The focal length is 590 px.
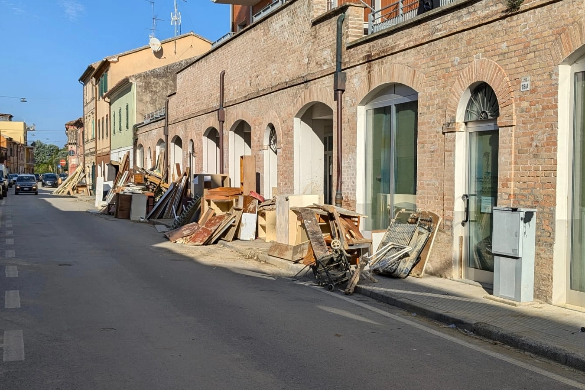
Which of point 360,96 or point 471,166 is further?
point 360,96

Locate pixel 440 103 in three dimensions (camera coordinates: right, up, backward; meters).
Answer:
(2.61, 1.60, -10.41)

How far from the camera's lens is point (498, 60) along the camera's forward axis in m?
9.17

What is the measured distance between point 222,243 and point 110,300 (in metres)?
7.47

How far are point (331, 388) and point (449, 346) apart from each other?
2.02 metres

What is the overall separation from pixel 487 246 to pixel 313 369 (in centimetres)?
527

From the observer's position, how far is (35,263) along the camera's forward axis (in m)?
11.5

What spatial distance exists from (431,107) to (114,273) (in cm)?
640

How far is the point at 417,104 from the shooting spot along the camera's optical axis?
11367 millimetres

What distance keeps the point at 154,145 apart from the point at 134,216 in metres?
9.13

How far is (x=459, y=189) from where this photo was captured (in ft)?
33.2

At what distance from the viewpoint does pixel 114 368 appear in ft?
17.1

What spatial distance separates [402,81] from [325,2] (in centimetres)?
475

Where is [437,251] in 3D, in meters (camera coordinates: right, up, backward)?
(2.56, -1.00, -10.45)

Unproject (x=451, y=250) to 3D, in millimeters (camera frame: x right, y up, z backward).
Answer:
(2722, -944, -10125)

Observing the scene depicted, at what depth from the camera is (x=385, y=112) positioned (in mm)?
12445

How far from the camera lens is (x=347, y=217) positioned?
1192 cm

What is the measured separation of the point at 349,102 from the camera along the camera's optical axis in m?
13.3

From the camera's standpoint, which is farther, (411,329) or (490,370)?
(411,329)

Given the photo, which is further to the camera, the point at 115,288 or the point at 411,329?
the point at 115,288

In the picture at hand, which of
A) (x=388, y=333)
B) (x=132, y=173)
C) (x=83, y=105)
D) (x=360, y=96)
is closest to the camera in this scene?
(x=388, y=333)

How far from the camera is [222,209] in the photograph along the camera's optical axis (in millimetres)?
18000

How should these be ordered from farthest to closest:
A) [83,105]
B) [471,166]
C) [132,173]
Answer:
1. [83,105]
2. [132,173]
3. [471,166]
